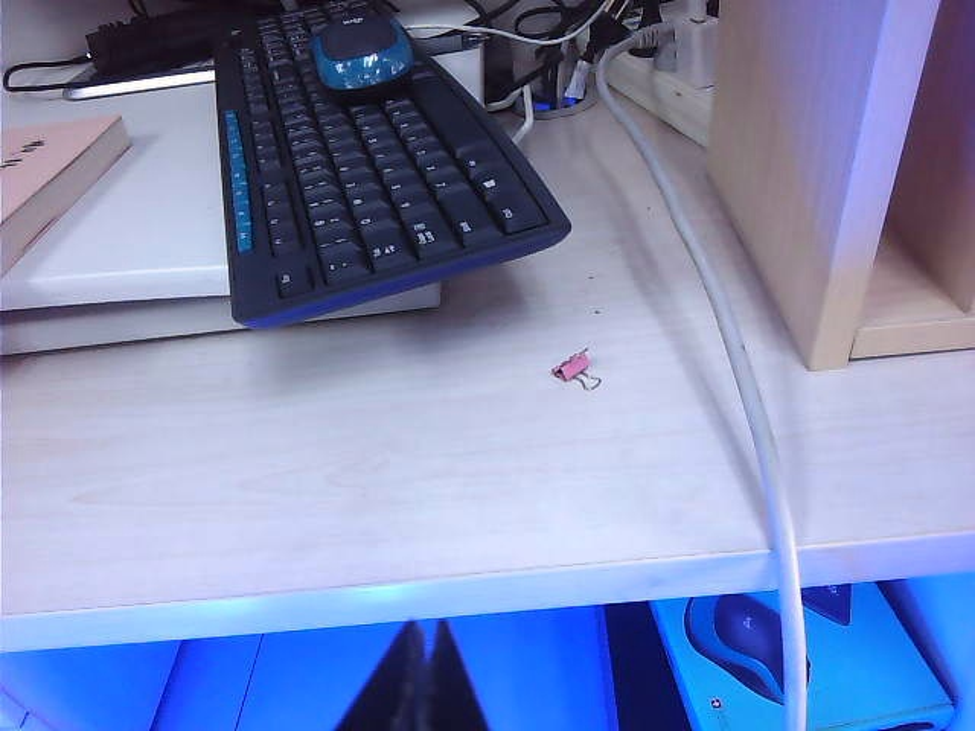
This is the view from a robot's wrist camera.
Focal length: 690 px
15 centimetres forward along the gripper axis — would that still leave it short of the small pink binder clip near (x=575, y=367)? Answer yes or no.
Yes
What lateral correction lines the TCP up with the small pink binder clip near (x=575, y=367)? Round it. Spell it out.
Right four centimetres
How far away from the fingertips is the keyboard near (x=367, y=169)? Round it. Spell it out.
Twenty-eight centimetres
